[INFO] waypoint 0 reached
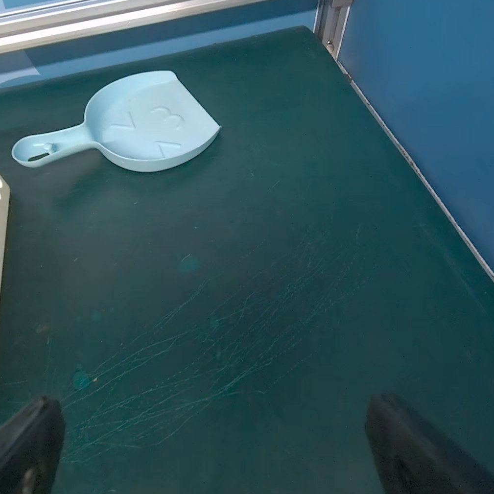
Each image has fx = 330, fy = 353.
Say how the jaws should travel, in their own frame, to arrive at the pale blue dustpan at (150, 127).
7.4 cm to the left, 2.2 cm up and 33.0 cm forward, relative to the hand.
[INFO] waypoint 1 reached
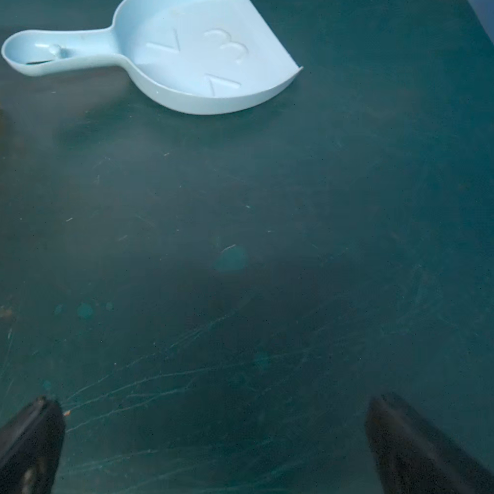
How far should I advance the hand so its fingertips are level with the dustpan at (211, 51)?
About 24.0 cm, forward only.
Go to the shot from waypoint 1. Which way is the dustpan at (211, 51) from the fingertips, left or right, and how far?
Close to 0.4 cm to the left.
